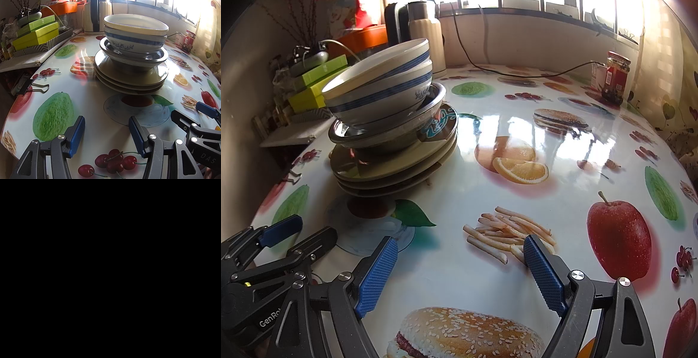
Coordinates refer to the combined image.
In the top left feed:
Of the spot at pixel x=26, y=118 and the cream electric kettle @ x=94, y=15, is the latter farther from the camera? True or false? True
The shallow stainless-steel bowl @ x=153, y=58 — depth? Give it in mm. 134 millimeters
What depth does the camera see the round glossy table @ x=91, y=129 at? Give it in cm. 11.5 centimeters
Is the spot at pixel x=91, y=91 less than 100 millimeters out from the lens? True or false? False
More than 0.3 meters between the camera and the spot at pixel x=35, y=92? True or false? False
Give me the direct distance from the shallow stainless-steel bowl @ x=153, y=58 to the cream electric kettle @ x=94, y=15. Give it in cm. 31.4 centimeters
